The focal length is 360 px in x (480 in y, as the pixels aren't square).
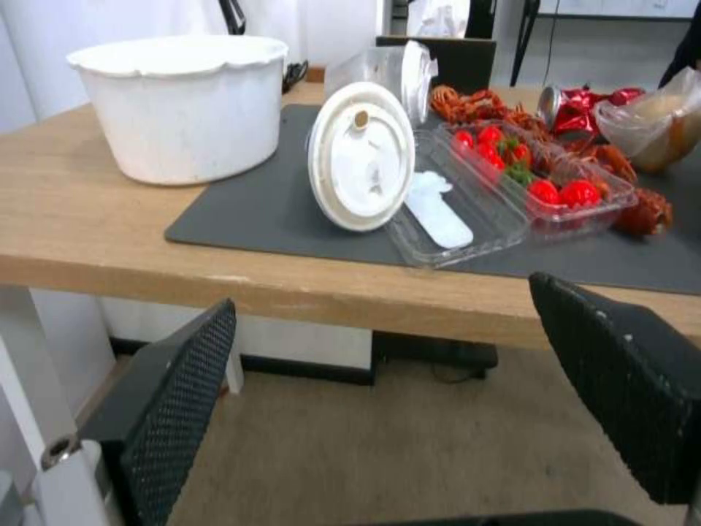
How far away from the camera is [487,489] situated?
93.1cm

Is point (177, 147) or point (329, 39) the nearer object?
point (177, 147)

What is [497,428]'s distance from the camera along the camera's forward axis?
105.8 cm

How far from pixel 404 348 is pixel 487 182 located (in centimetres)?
94.1

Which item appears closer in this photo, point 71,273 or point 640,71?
point 71,273

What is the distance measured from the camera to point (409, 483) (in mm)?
939

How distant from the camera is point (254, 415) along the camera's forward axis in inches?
42.02

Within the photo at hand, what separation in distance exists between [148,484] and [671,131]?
51.3 centimetres

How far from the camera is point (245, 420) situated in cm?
105.5

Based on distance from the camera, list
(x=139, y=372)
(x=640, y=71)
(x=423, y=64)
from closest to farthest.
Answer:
(x=139, y=372), (x=423, y=64), (x=640, y=71)

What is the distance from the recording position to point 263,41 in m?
0.470

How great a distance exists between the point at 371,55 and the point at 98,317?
1.103 meters

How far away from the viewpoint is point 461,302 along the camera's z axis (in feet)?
0.799

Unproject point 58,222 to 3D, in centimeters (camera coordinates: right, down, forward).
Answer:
(-26.7, -2.9, 32.4)

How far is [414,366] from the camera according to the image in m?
1.221

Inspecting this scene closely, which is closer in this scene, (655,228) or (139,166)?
(655,228)

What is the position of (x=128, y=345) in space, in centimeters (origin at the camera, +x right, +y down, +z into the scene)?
(-74.8, 20.6, 119.6)

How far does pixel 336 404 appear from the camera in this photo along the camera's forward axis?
3.619ft

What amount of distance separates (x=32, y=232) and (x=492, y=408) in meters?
1.137

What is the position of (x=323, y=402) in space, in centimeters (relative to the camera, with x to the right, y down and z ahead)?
(-8.3, 32.2, 110.6)

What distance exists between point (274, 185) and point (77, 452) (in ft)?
1.075

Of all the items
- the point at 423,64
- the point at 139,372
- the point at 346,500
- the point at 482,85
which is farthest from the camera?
the point at 346,500

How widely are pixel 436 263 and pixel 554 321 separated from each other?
15.8cm
